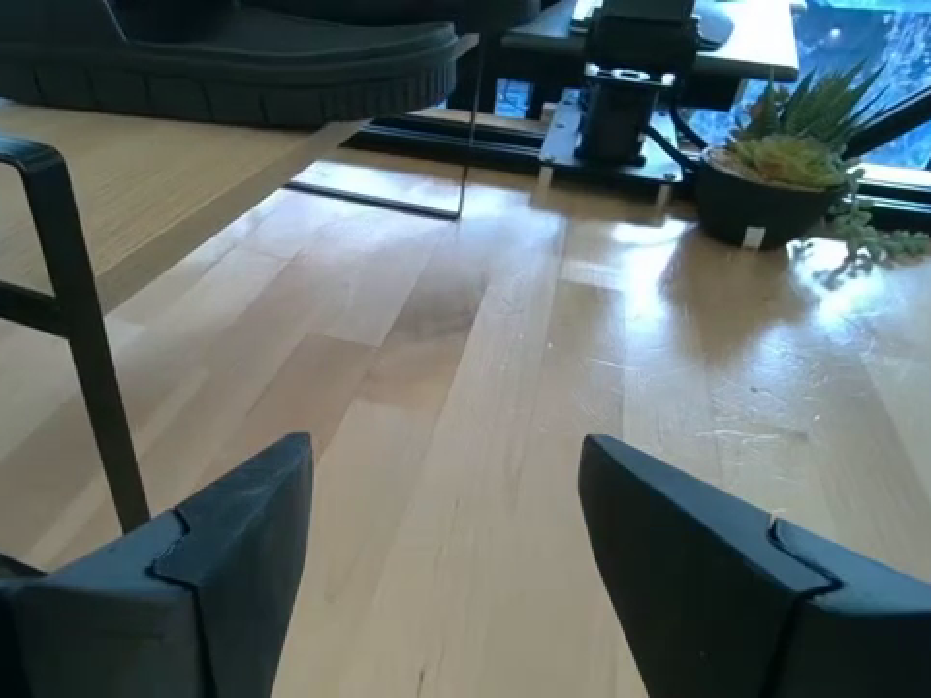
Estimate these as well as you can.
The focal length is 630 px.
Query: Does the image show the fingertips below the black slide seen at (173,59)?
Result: yes
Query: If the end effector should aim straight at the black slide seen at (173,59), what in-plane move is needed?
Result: 92mm to the left / 82mm up
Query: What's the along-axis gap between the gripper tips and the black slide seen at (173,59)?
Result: approx. 180mm
